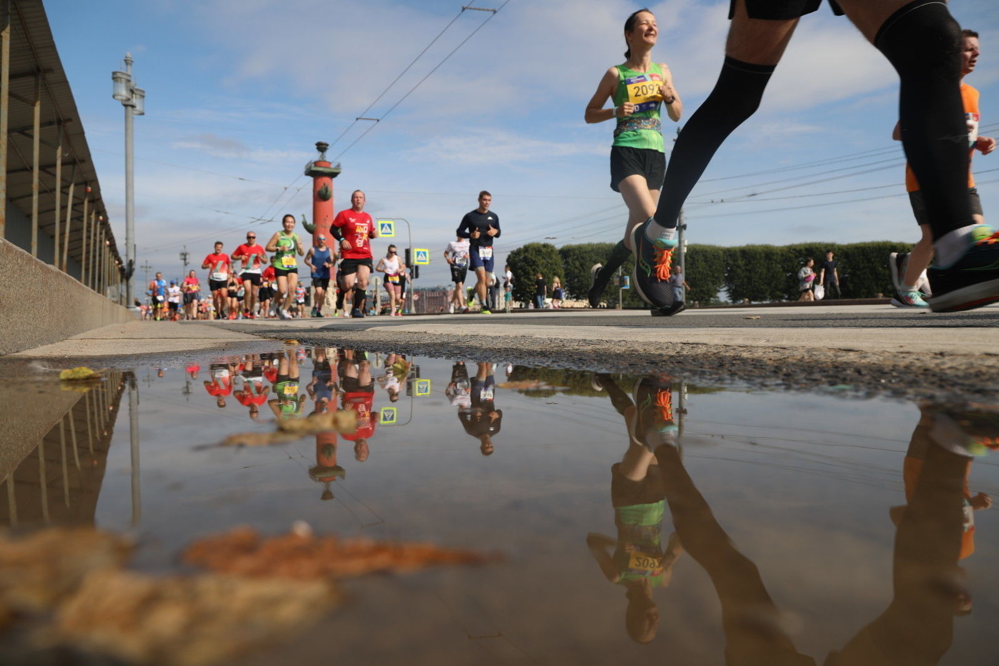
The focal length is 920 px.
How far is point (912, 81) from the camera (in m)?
1.227
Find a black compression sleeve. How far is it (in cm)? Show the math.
Position in the image: (709, 132)
Endpoints: (655, 220), (752, 64)
Span in pixels = sqrt((752 - 655)^2 + (220 - 64)^2) = 184 px
Actual span: about 32.7 cm
Depth = focal length * actual span / span in pixels = 920 * 32.7 / 184 = 163.5 cm
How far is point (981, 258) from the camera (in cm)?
121.8
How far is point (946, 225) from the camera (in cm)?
123.8
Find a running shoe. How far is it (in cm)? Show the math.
Position in the image: (652, 266)
Endpoints: (645, 221), (659, 308)
Span in pixels = sqrt((659 - 645)^2 + (308 - 221)^2) = 88 px
Actual span: about 19.3 cm
Depth = focal length * actual span / span in pixels = 920 * 19.3 / 88 = 201.8 cm
